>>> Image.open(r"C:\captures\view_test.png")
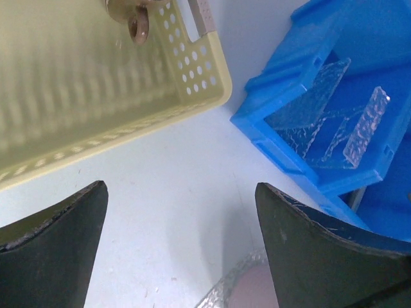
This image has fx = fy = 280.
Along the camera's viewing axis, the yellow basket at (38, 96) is 251 mm out.
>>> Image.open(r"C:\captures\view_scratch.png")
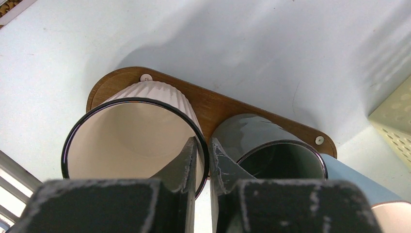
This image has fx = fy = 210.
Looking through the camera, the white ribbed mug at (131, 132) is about 213 mm away.
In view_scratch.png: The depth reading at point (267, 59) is 246 mm.
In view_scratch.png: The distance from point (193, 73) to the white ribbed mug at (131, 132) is 93 mm.
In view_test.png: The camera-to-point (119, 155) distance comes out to 292 mm.
